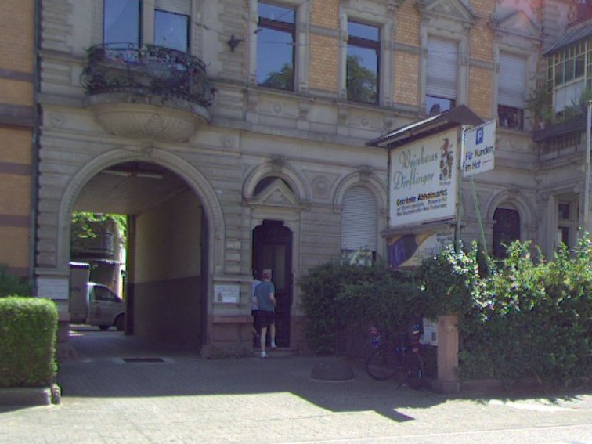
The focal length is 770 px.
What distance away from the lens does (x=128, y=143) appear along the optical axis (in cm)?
1694

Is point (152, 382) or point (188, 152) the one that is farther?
point (188, 152)

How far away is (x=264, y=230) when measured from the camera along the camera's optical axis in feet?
61.6

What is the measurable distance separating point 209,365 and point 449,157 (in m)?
5.55

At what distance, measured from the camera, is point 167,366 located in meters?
13.9

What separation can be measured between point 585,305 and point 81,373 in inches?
344

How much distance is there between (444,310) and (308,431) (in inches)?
185

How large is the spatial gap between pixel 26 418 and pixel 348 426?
358 cm

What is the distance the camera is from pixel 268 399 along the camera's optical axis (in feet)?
34.6

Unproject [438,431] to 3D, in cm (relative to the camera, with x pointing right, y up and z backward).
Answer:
(159, -225, -836)

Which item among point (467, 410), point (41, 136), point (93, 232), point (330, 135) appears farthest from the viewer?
point (93, 232)

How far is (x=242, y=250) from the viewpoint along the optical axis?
17652mm

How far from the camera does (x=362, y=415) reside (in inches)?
376

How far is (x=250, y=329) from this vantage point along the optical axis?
61.2 feet

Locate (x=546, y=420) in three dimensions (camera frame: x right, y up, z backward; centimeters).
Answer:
(318, -240, -931)

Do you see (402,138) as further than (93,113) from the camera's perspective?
No

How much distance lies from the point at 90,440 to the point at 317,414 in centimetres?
295

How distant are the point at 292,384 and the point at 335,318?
19.2 ft

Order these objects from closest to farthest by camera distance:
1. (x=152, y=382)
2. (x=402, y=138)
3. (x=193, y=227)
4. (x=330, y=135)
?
(x=152, y=382), (x=402, y=138), (x=330, y=135), (x=193, y=227)

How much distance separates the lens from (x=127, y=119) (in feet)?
54.1

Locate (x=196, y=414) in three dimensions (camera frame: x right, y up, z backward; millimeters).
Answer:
(-1178, -2234, -9399)

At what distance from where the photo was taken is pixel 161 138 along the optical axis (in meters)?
17.1

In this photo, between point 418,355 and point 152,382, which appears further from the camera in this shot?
point 418,355
